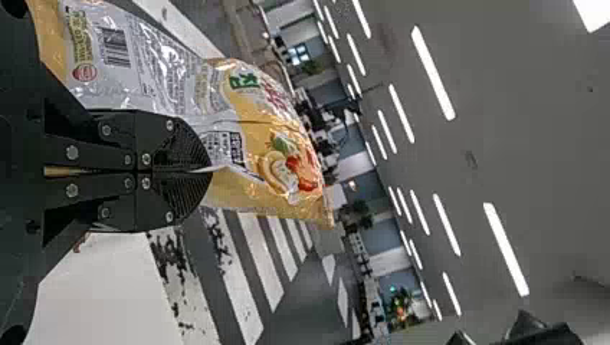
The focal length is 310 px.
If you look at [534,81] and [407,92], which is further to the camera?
[407,92]

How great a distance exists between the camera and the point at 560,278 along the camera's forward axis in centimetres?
287.9

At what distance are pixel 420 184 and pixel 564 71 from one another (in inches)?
209.95

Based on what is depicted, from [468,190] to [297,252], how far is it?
268.0 cm

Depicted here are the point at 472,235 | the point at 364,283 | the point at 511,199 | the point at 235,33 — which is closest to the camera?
the point at 511,199

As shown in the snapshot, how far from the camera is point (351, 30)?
8179 millimetres

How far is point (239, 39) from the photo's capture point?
6.70 m

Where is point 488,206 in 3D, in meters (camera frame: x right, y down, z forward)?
(2.277, 0.439, 3.854)

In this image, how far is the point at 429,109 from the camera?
474.0cm

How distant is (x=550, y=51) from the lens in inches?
79.75

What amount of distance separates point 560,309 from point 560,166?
1.07m

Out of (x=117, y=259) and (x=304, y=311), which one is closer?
(x=117, y=259)

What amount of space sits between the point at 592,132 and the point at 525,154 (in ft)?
2.57

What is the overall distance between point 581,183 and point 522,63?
37.76 inches

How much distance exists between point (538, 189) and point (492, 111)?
0.82m

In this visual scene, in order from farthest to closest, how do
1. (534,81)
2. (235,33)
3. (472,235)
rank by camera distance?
(235,33) > (472,235) > (534,81)

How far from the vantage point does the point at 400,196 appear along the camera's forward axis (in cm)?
1042.2

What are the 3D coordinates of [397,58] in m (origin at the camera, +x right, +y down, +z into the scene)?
(1.594, -1.949, 5.355)

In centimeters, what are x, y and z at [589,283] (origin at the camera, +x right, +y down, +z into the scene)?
(225.0, 89.7, 245.4)

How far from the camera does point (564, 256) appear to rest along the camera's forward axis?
8.854 ft

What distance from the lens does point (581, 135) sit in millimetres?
2024

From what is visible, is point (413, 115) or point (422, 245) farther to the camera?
point (422, 245)

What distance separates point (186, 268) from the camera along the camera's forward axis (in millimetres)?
2030
